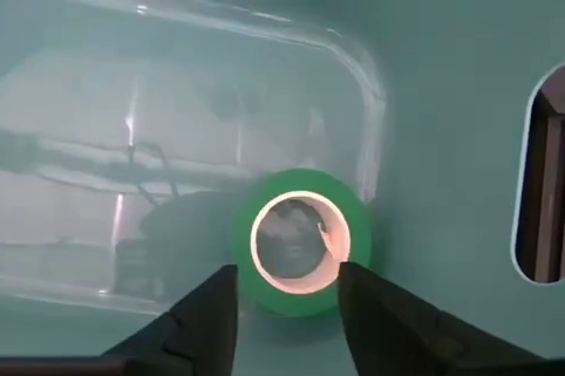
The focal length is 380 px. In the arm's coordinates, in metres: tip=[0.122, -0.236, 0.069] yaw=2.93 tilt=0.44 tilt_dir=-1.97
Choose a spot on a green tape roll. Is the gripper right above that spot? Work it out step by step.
Green tape roll: at (303, 239)
Spot straight below the gripper: (266, 266)
Error right in the picture ≈ 0.020 m
Error up in the picture ≈ 0.011 m
Picture right, in the arm's axes = (cos(yaw), sin(yaw)) = (cos(2.93), sin(2.93)) = (-0.978, 0.210)
Picture up, in the arm's axes = (-sin(yaw), cos(yaw)) = (-0.210, -0.978)
Move = error right × picture right + error up × picture up = 0.020 × (-0.978, 0.210) + 0.011 × (-0.210, -0.978) = (-0.022, -0.007) m
Target = tip + move = (0.122, -0.236) + (-0.022, -0.007) = (0.100, -0.243) m
Length of the move = √((-0.022)² + (-0.007)²) = 0.023 m
Lined up (within 0.02 m)? 0.023 ≥ 0.02, so no
